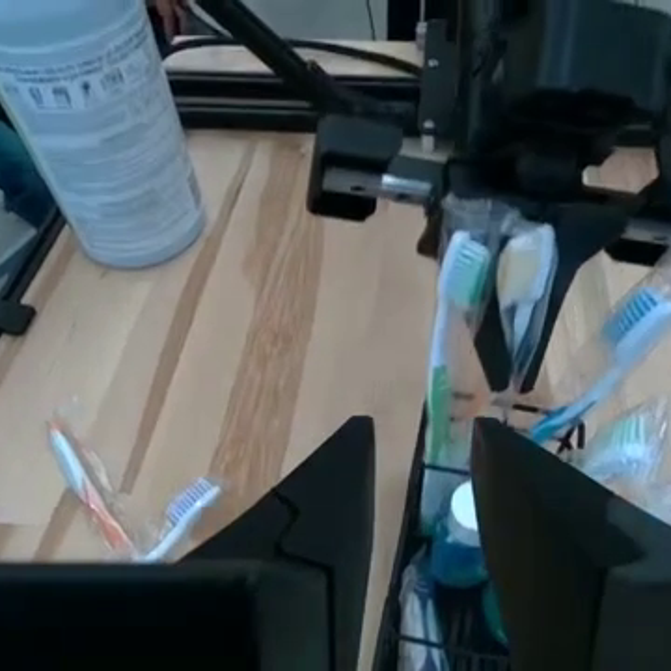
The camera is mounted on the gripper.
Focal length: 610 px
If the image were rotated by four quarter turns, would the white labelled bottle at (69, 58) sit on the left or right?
left

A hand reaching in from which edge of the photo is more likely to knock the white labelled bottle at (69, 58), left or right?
left

